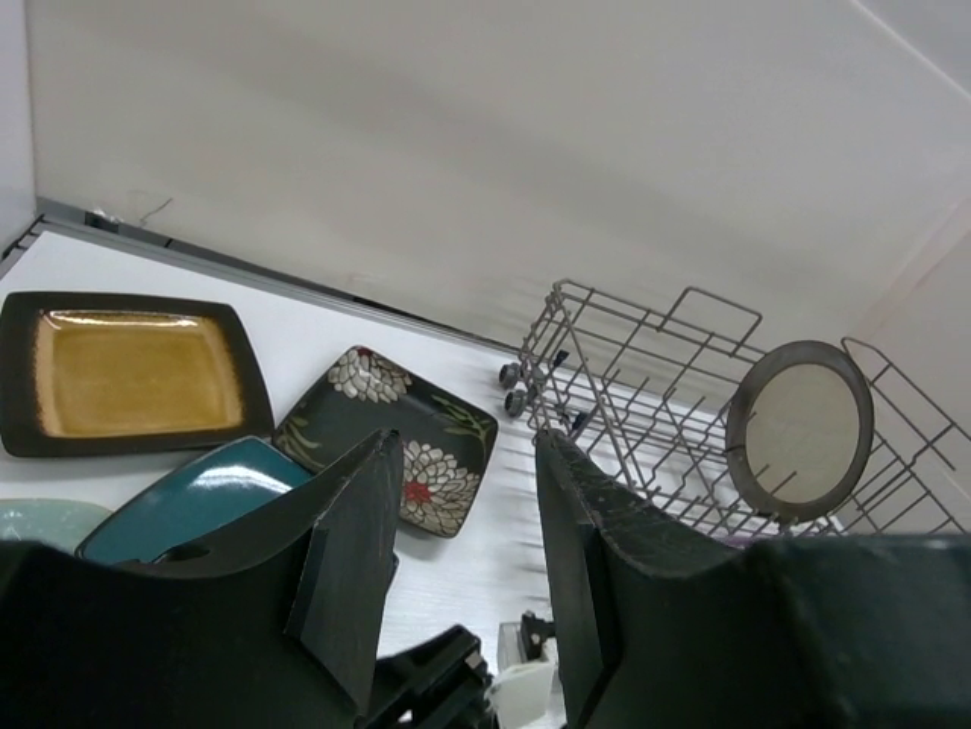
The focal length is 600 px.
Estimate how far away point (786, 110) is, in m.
0.721
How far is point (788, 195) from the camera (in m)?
0.799
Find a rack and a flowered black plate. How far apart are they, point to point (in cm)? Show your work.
Rack: pixel (628, 401), depth ≈ 87.3 cm
Flowered black plate: pixel (366, 394), depth ≈ 62.9 cm
Gap in the image plane ≈ 33.5 cm
Depth gap = 87.3 - 62.9 = 24.4 cm
Total distance = √(gap in the image plane² + depth gap²) = √(33.5² + 24.4²) = 41.4 cm
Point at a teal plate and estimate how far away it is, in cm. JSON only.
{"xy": [245, 474], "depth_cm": 47.7}
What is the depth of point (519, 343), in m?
0.888
